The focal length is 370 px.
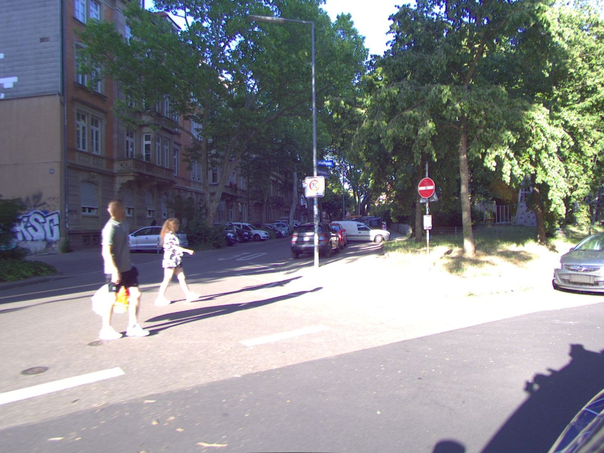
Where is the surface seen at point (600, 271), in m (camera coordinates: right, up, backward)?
(6.46, -0.93, -8.27)

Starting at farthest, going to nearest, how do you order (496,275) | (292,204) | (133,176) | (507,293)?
(292,204) → (133,176) → (496,275) → (507,293)

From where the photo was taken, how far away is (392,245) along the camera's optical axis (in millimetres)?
16998

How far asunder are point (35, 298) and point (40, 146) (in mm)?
16084

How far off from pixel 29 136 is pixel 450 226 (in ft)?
90.0

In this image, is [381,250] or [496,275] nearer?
[496,275]

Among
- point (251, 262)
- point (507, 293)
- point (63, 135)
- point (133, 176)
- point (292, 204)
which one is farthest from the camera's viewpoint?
point (292, 204)

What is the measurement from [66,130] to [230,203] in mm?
25067

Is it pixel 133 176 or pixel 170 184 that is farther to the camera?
pixel 170 184

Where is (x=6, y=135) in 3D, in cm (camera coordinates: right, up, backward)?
(-1633, 485, -2032)

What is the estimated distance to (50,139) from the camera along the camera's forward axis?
19834mm

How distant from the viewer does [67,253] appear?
18418 mm

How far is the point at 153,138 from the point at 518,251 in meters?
23.0

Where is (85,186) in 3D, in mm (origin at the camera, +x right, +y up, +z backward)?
(-12810, 2289, -21898)

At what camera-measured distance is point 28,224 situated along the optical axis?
2003 cm

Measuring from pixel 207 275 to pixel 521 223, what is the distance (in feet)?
75.9

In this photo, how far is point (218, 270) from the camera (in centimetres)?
1240

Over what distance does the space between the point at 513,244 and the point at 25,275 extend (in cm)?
1756

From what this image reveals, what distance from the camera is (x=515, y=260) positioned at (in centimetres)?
1304

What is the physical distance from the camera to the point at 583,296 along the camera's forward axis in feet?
27.0

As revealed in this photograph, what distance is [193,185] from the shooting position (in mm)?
34827

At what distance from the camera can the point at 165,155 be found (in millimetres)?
28154

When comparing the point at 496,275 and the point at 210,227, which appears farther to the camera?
the point at 210,227
